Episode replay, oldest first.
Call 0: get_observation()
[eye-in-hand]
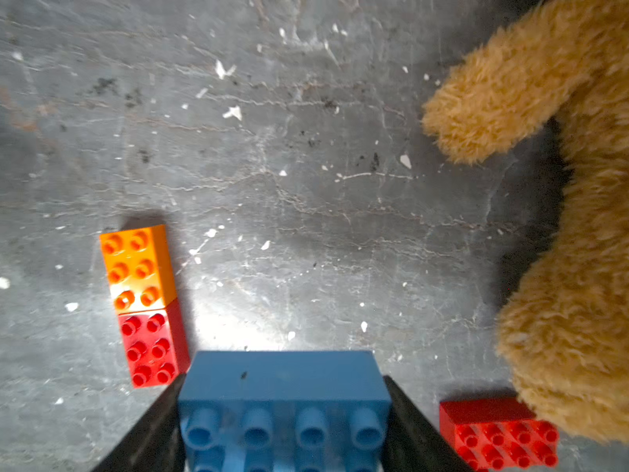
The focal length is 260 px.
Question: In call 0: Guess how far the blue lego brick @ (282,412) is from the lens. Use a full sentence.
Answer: Measured from the camera, the blue lego brick @ (282,412) is 73mm away.

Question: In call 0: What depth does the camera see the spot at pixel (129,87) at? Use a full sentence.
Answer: The camera sees the spot at pixel (129,87) at a depth of 154mm.

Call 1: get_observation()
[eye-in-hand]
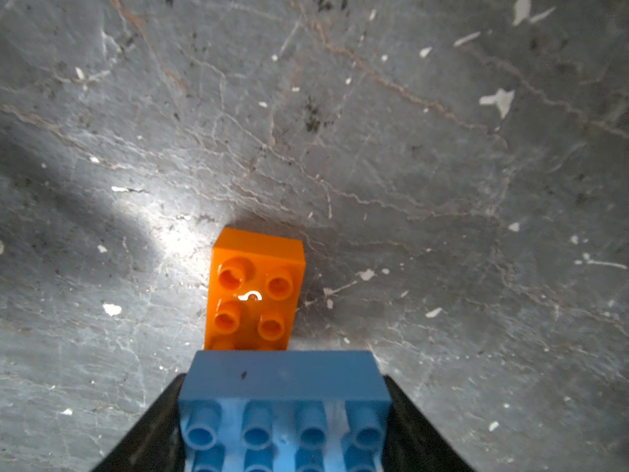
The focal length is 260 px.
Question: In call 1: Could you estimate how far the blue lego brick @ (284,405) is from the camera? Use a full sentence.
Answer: The depth of the blue lego brick @ (284,405) is 75mm.

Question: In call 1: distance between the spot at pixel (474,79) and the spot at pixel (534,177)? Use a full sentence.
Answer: The segment joining the spot at pixel (474,79) and the spot at pixel (534,177) has a length of 43mm.

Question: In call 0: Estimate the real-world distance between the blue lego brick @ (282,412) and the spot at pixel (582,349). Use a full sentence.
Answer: The distance of the blue lego brick @ (282,412) from the spot at pixel (582,349) is about 142mm.

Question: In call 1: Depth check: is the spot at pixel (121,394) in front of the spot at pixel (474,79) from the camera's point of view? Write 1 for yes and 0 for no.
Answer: 0

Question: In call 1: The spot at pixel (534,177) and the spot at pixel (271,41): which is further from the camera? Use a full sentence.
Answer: Checking the spot at pixel (534,177) against the spot at pixel (271,41), the farther from the camera turns out to be the spot at pixel (534,177).

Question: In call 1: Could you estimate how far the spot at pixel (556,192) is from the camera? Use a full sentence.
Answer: The distance between the camera and the spot at pixel (556,192) comes out to 110mm.

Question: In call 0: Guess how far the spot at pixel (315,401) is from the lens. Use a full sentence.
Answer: The depth of the spot at pixel (315,401) is 73mm.

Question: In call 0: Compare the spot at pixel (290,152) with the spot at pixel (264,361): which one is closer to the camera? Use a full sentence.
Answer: Of the spot at pixel (290,152) and the spot at pixel (264,361), nearest the camera position is the spot at pixel (264,361).

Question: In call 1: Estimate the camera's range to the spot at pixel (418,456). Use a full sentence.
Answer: Seen from the camera, the spot at pixel (418,456) lies at a depth of 67mm.

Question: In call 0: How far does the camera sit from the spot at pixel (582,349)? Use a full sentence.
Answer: The spot at pixel (582,349) sits 133mm from the camera.

